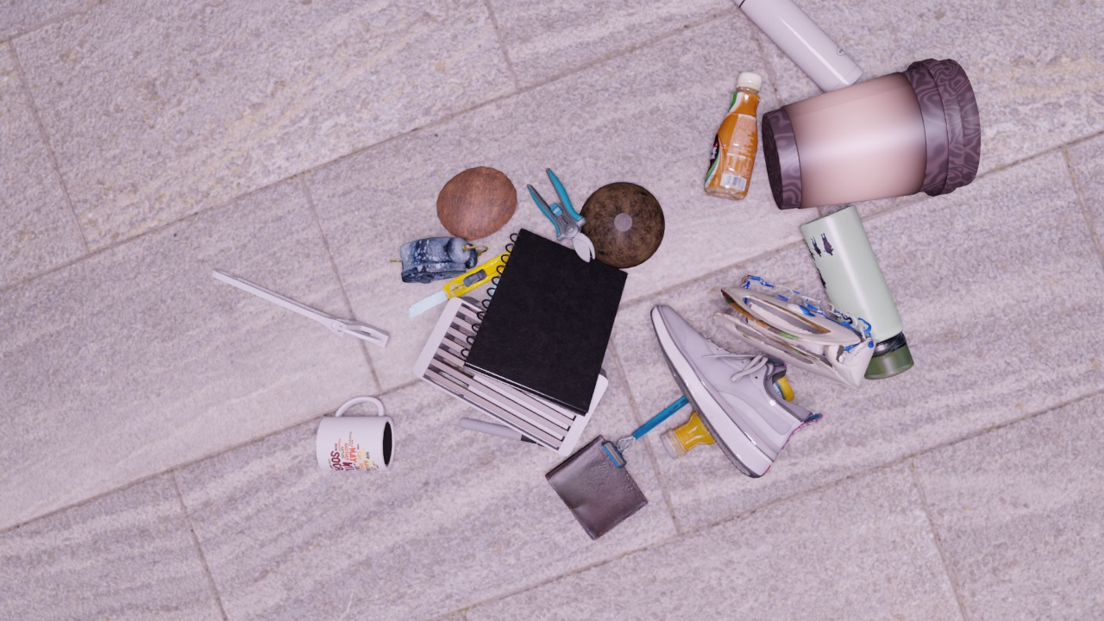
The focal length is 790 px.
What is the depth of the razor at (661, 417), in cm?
109.9
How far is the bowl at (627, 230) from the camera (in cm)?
107.9
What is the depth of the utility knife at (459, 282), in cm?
111.5
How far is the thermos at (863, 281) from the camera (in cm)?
105.9
